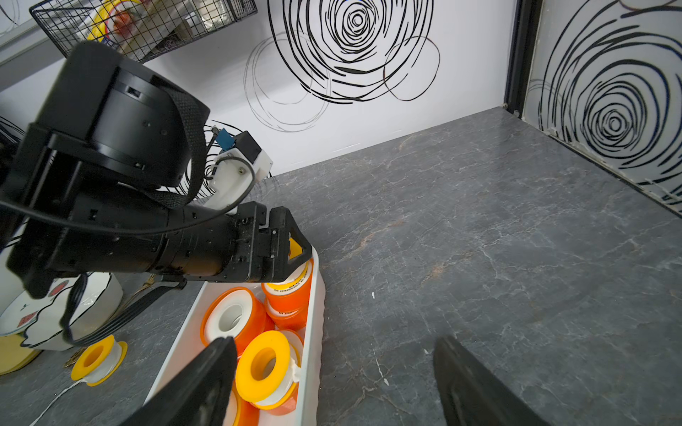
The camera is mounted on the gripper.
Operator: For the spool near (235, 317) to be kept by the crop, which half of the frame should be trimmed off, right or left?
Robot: right
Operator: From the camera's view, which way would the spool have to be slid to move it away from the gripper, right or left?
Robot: left
